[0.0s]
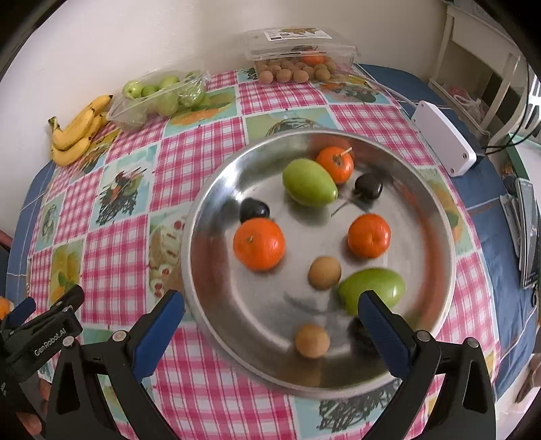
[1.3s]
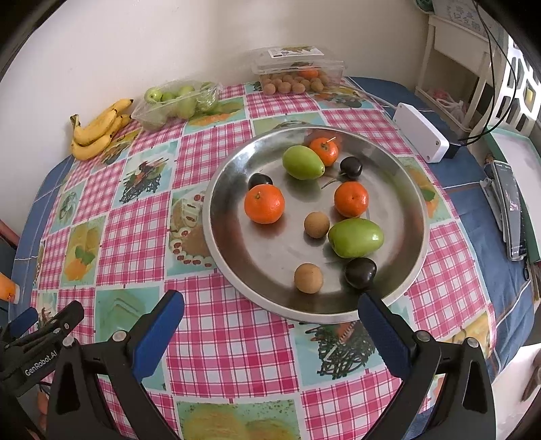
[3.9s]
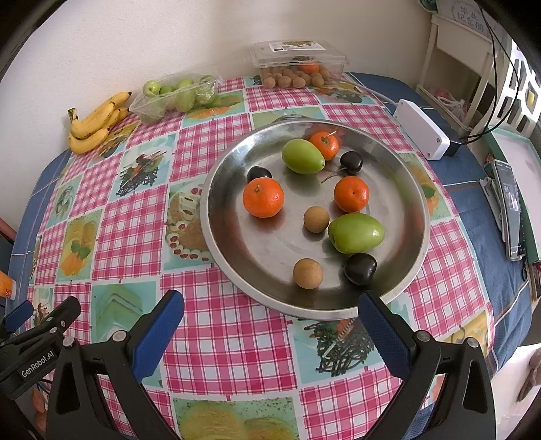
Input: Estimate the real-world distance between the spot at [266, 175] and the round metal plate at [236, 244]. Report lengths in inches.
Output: 3.2 inches
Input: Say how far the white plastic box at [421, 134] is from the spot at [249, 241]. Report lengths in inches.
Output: 12.3 inches
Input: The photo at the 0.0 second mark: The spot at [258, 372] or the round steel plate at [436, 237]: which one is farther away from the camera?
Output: the round steel plate at [436, 237]
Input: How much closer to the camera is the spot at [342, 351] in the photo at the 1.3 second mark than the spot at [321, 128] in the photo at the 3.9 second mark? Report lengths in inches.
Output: 3.4 inches
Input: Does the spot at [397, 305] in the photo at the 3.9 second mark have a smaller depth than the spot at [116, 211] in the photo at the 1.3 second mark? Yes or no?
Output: yes
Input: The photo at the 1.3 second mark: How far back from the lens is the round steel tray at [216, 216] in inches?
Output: 7.9 inches
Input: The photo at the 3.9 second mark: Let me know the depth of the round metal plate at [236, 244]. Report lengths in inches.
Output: 7.7 inches
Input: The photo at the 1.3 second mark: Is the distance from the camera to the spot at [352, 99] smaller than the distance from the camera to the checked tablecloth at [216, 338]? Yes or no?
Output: no
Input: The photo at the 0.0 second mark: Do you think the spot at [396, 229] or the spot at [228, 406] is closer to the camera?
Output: the spot at [228, 406]
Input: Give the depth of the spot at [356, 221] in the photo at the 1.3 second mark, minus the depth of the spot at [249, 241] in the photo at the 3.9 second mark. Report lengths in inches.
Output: -1.1 inches
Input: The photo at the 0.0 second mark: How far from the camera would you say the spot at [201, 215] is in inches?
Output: 6.6 inches
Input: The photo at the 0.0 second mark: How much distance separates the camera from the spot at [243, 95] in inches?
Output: 11.2 inches
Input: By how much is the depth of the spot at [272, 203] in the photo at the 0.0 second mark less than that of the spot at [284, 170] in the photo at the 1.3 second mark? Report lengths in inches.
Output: 2.2 inches
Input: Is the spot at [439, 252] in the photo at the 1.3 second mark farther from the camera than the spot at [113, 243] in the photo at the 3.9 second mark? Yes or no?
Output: no
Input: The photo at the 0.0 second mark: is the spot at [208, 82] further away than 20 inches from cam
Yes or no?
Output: no
